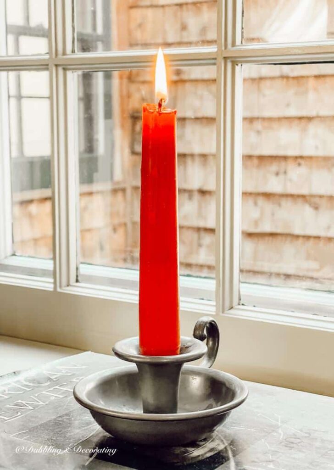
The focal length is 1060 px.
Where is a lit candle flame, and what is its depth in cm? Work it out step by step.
Location: (160, 78)
Edges: (159, 47), (162, 102)
Size in pixels = √((162 − 159)² + (102 − 47)²) = 55 px
Real size ≈ 3.6 cm
Depth = focal length × real size ÷ size in pixels = 1060 × 3.6 ÷ 55 = 69.4 cm
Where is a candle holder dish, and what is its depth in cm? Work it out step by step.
Location: (163, 393)
Edges: (80, 404), (238, 378)
Size in pixels = √((238 − 80)² + (404 − 378)²) = 160 px
Real size ≈ 10.7 cm
Depth = focal length × real size ÷ size in pixels = 1060 × 10.7 ÷ 160 = 70.9 cm
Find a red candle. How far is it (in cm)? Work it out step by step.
Location: (158, 228)
Edges: (158, 355), (160, 50)
Size in pixels = √((160 − 158)² + (355 − 50)²) = 305 px
Real size ≈ 19.9 cm
Depth = focal length × real size ÷ size in pixels = 1060 × 19.9 ÷ 305 = 69.2 cm
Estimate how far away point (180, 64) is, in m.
0.994
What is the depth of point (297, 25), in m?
0.925
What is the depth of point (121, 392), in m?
0.783
